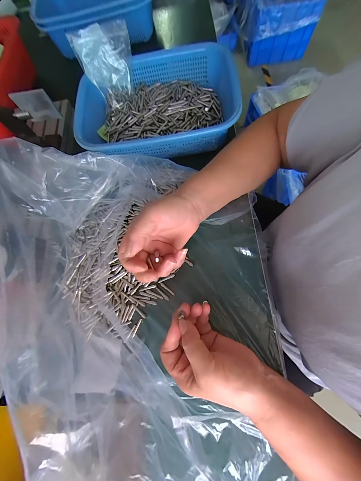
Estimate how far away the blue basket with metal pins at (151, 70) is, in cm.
36.5
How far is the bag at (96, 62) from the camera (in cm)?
36.8
